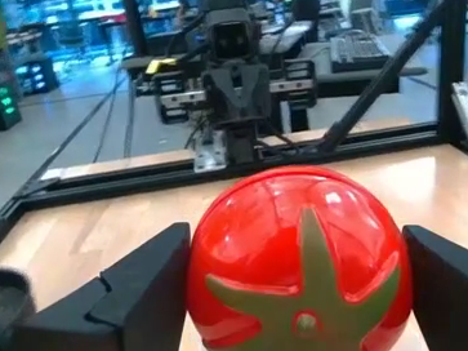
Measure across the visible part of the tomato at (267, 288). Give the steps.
True size ≈ 5.0 cm
Opposite edges: (189, 314), (402, 244)
Size in the image = √((402 - 189)² + (314 - 244)²) = 224 px
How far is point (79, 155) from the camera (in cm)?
351.6
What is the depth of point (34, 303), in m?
0.317
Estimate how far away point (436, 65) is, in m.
0.697
